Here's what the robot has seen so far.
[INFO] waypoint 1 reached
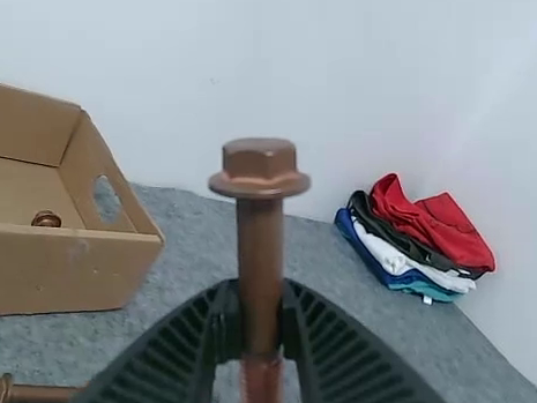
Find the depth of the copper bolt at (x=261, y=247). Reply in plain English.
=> By my estimate, the copper bolt at (x=261, y=247) is 112 millimeters from the camera.
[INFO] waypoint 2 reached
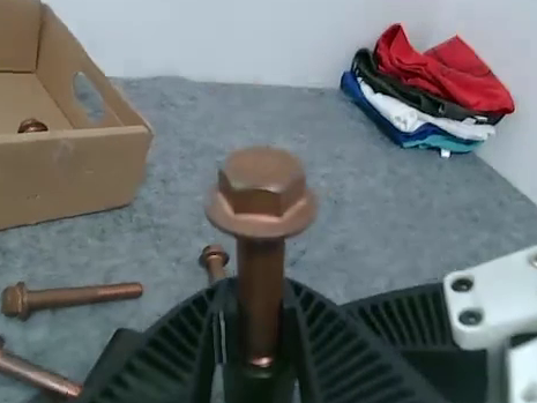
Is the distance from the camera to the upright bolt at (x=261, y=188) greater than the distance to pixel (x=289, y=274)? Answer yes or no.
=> No.
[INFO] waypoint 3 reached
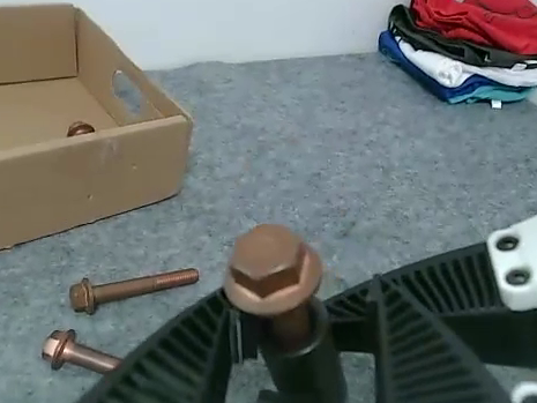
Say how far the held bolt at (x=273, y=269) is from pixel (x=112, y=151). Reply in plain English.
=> The distance separating the held bolt at (x=273, y=269) and pixel (x=112, y=151) is roughly 241 millimeters.
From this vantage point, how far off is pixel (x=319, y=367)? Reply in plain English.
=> The z-distance from the camera to pixel (x=319, y=367) is 126 millimeters.
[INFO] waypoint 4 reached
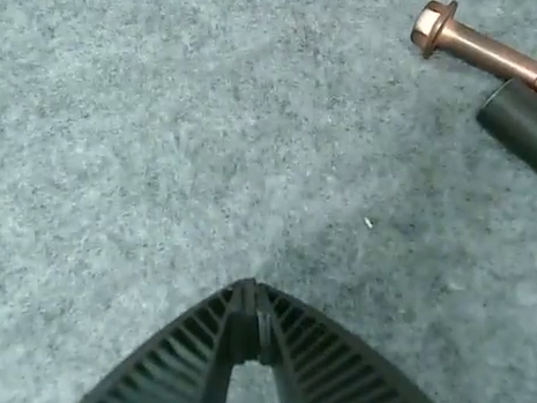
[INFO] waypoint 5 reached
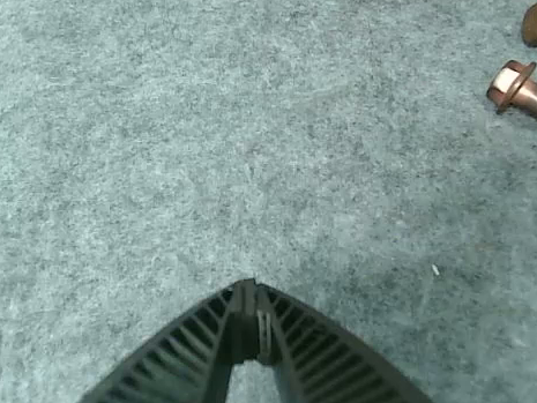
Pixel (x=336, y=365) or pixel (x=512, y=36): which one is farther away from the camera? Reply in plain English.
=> Of the pair pixel (x=336, y=365) and pixel (x=512, y=36), the one farther out is pixel (x=512, y=36).
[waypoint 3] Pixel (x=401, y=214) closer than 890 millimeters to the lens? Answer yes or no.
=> Yes.
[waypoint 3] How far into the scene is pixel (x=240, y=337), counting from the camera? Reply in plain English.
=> Pixel (x=240, y=337) has a depth from the camera of 118 millimeters.
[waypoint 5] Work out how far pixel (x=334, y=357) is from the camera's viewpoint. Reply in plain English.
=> Pixel (x=334, y=357) sits 102 millimeters from the camera.
